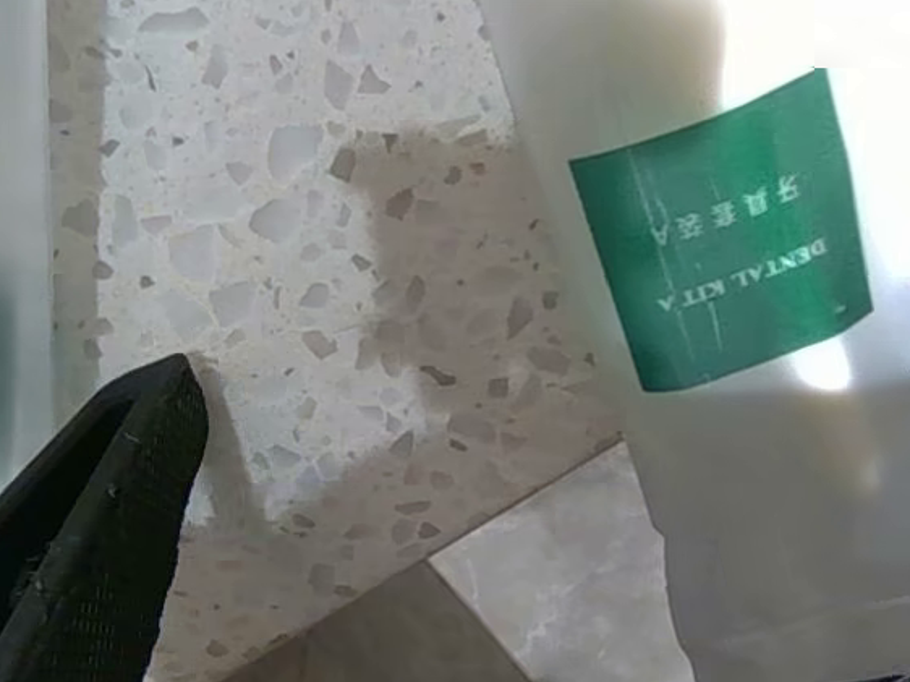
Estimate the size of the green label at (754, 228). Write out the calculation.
True size: about 2.7 cm
Opposite edges: (607, 280), (852, 194)
Size in the image = sqrt((852 - 607)^2 + (280 - 194)^2) = 260 px
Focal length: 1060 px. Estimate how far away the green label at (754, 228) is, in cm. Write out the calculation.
Distance = focal length * true size / size in the image = 1060 * 2.7 / 260 = 11.0 cm
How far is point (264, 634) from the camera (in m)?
0.148
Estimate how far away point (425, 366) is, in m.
0.130
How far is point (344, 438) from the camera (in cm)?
13.3
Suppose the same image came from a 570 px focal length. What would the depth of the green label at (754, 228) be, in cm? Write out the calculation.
Distance = focal length * true size / size in the image = 570 * 2.7 / 260 = 5.9 cm
